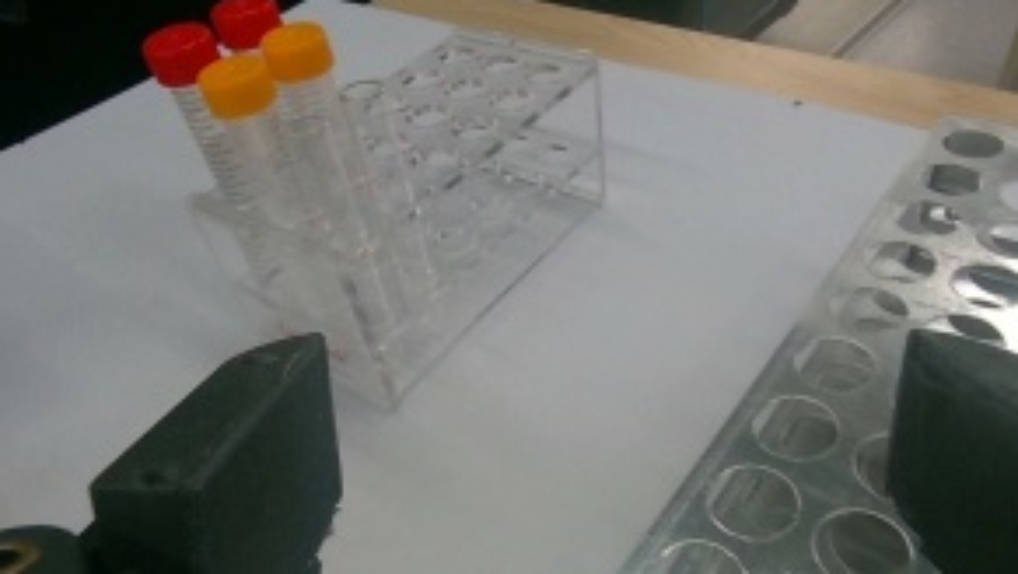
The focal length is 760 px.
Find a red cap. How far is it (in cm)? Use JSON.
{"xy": [180, 50], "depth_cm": 22.8}
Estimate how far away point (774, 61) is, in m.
0.498
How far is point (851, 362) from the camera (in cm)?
18.7
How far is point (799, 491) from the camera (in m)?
0.163
